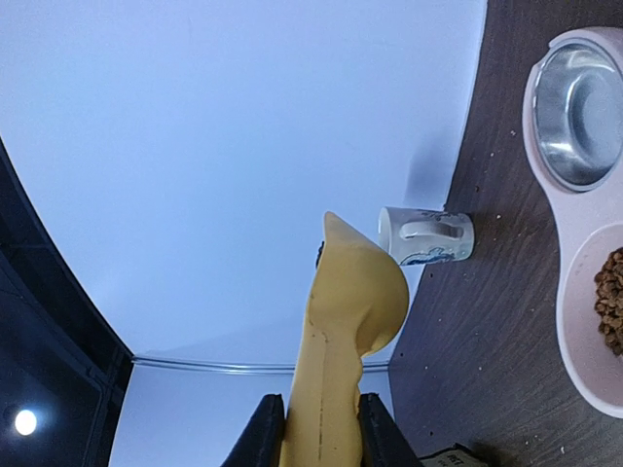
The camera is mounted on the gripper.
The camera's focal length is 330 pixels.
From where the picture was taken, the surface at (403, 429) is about 77.6 cm away.
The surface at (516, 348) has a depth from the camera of 33.7 cm.
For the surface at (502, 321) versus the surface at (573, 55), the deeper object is the surface at (502, 321).
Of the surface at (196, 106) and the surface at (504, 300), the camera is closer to the surface at (504, 300).
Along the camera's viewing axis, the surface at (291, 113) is 50.6 cm out.
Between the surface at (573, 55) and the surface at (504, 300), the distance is 30.3 cm.
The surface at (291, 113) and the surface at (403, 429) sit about 83.0 cm from each other.
